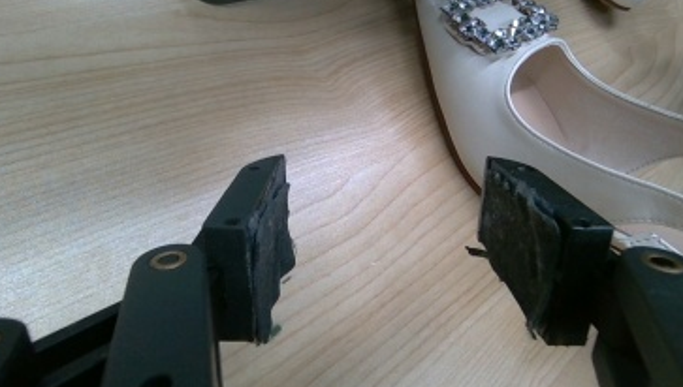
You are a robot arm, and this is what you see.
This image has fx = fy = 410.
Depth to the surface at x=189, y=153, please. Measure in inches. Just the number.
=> 6
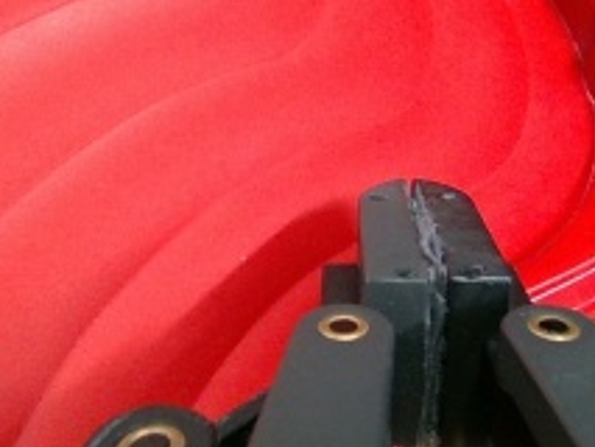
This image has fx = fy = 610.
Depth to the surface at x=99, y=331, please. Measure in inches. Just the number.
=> 4
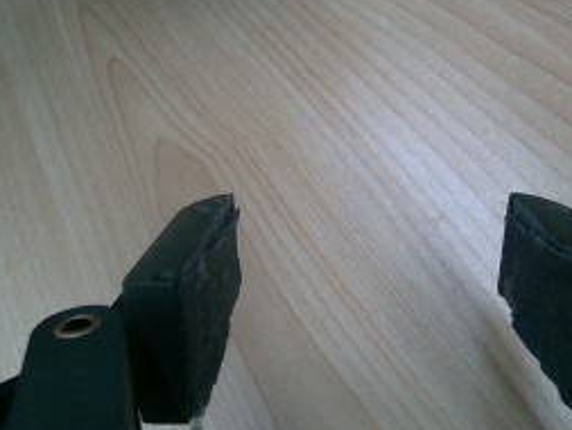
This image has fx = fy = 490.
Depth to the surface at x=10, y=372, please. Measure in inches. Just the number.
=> 7
